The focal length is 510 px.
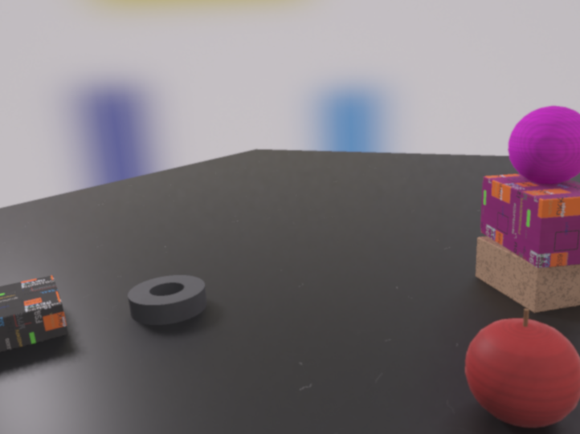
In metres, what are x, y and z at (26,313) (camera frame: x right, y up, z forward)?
(-0.215, -0.079, 0.414)

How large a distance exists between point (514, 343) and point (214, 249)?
16.69 inches

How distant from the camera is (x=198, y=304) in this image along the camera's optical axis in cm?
45.9

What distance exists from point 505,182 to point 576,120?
0.254ft

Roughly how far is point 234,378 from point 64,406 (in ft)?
0.368

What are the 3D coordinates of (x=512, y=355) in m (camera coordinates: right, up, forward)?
(0.119, -0.075, 0.271)

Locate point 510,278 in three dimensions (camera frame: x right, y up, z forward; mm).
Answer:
(195, -55, 450)

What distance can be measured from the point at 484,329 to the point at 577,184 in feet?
0.706

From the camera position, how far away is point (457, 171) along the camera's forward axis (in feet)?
3.454

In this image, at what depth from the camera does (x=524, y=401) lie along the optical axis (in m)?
0.266

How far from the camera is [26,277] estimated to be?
580 millimetres

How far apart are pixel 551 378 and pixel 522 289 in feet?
0.606

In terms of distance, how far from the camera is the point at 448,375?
0.343m

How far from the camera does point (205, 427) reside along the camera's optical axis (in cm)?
30.5

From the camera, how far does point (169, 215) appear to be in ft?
2.711

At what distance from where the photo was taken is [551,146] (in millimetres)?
409

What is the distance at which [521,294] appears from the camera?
1.433 ft

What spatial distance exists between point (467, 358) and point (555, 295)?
0.566 ft
